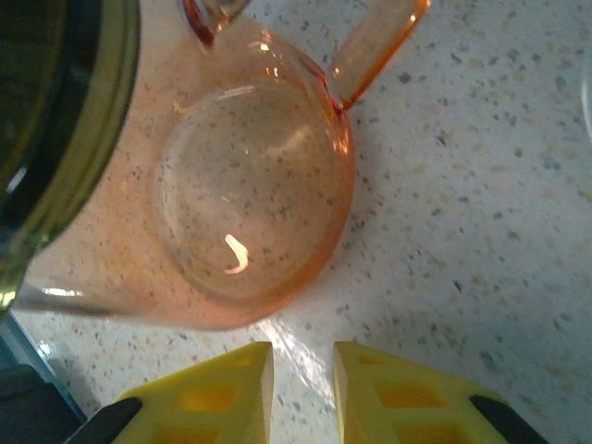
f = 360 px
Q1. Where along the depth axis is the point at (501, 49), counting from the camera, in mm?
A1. About 105 mm.

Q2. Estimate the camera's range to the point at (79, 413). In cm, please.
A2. About 16.4 cm.

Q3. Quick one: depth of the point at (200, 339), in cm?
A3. About 14.1 cm.

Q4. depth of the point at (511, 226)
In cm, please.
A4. About 9.9 cm.

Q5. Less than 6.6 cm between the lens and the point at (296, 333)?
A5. No.

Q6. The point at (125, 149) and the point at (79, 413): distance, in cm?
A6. About 12.3 cm.

